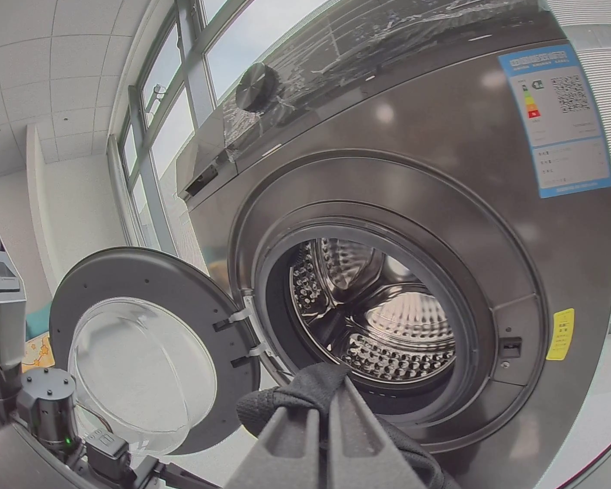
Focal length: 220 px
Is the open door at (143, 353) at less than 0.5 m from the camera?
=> yes
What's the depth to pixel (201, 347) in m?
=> approximately 0.357 m
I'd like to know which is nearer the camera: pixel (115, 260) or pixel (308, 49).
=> pixel (308, 49)
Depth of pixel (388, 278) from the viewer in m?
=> approximately 0.522 m
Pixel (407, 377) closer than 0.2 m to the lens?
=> no
